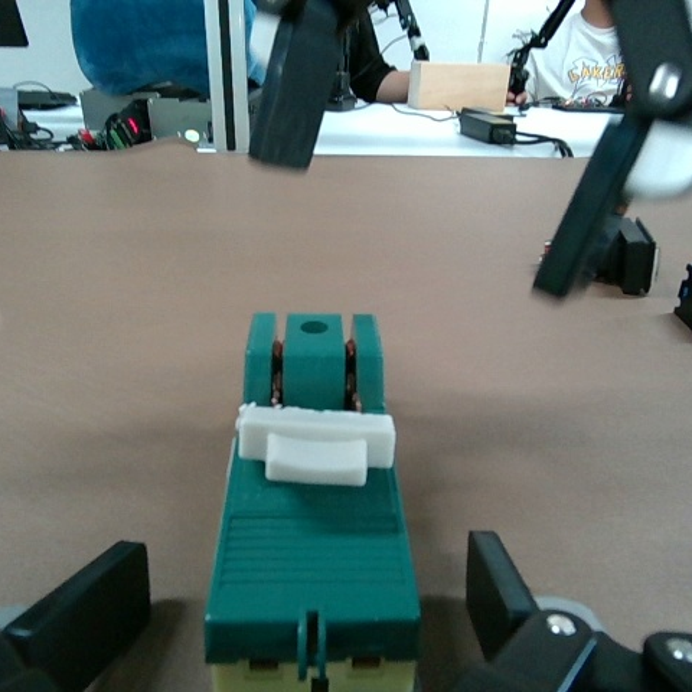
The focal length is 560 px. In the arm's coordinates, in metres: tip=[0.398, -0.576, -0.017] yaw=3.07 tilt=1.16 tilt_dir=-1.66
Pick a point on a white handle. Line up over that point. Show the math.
White handle: pixel (316, 443)
Where the gripper would land: (306, 563)
Error right in the picture ≈ 0.003 m
Error up in the picture ≈ -0.009 m, ignoring height (the point only appears above the landing spot because of the viewpoint)
Picture right, in the arm's axes = (cos(yaw), sin(yaw)) = (cos(3.07), sin(3.07)) = (-0.997, 0.072)
Picture up, in the arm's axes = (-sin(yaw), cos(yaw)) = (-0.072, -0.997)
Move = error right × picture right + error up × picture up = 0.003 × (-0.997, 0.072) + (-0.009) × (-0.072, -0.997) = (-0.002, 0.009) m
Target = tip + move = (0.398, -0.576) + (-0.002, 0.009) = (0.396, -0.567) m
Length of the move = √((-0.002)² + 0.009²) = 0.009 m
Lined up already (within 0.02 m)? 0.009 < 0.02, so yes
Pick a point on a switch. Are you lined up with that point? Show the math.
Switch: pixel (313, 541)
Where the gripper would land: (306, 563)
Error right in the picture ≈ 0.003 m
Error up in the picture ≈ -0.026 m, ignoring height (the point only appears above the landing spot because of the viewpoint)
Picture right, in the arm's axes = (cos(yaw), sin(yaw)) = (cos(3.07), sin(3.07)) = (-0.997, 0.072)
Picture up, in the arm's axes = (-sin(yaw), cos(yaw)) = (-0.072, -0.997)
Move = error right × picture right + error up × picture up = 0.003 × (-0.997, 0.072) + (-0.026) × (-0.072, -0.997) = (-0.001, 0.026) m
Target = tip + move = (0.398, -0.576) + (-0.001, 0.026) = (0.397, -0.550) m
Length of the move = √((-0.001)² + 0.026²) = 0.026 m
Lined up (within 0.02 m)? 0.026 ≥ 0.02, so no
